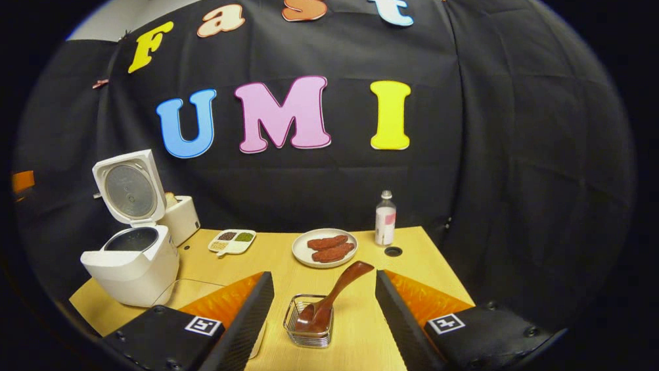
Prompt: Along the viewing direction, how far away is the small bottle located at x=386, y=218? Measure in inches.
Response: About 23 inches.

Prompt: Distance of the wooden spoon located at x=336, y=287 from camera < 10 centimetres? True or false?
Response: False.

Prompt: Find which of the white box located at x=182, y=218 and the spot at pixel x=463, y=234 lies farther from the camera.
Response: The spot at pixel x=463, y=234.

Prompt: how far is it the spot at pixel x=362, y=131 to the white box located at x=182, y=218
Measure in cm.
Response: About 79 centimetres.

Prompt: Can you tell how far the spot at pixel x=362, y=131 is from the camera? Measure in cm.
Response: About 75 centimetres.

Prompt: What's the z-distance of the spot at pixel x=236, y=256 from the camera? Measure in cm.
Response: About 59 centimetres.

